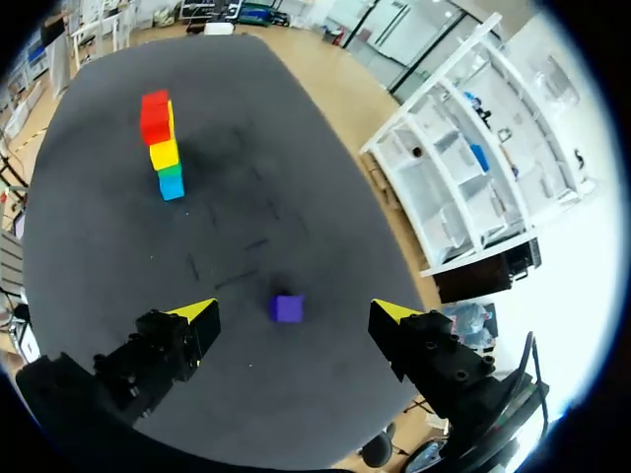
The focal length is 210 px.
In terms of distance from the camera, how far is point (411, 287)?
351 mm

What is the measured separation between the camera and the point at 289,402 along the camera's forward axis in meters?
0.204

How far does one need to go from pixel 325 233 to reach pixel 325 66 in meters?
2.673

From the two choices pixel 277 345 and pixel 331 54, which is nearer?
pixel 277 345

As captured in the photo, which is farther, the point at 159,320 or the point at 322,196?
the point at 322,196

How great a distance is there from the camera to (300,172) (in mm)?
341

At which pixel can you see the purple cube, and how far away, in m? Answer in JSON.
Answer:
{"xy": [289, 308], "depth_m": 0.225}

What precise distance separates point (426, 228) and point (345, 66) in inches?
99.51

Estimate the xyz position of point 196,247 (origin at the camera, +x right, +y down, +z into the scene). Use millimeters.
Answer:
(-131, 23, 236)

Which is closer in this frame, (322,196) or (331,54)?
(322,196)

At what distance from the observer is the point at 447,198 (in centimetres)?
148.4

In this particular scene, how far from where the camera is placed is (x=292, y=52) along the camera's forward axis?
6.168 feet

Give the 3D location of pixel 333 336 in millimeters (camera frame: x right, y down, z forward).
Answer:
(44, 150, 263)

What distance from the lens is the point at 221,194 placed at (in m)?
0.274

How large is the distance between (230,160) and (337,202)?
190 mm

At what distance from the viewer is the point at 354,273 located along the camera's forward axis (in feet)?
1.025

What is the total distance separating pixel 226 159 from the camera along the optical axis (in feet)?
0.970
